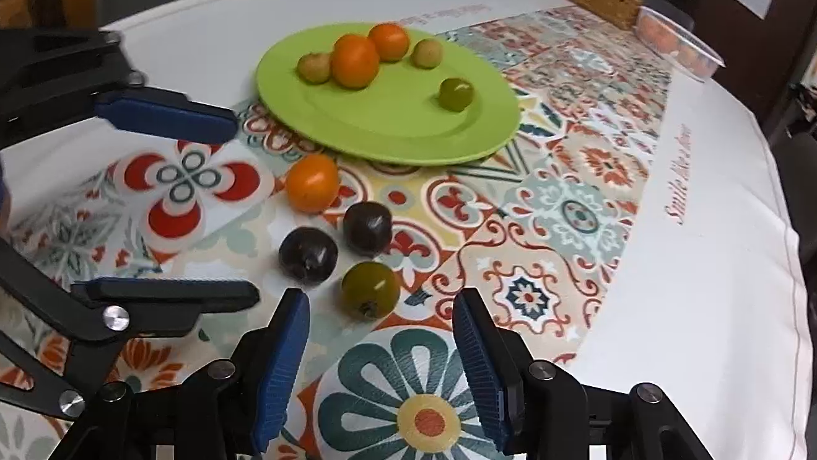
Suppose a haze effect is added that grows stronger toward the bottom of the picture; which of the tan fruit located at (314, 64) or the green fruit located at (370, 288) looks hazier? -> the green fruit
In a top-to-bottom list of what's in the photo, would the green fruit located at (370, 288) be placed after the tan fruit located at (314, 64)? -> yes
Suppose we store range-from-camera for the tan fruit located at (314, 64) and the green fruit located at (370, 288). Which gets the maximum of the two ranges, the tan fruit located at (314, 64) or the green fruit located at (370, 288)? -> the tan fruit
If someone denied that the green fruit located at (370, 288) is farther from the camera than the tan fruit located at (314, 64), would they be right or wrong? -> right
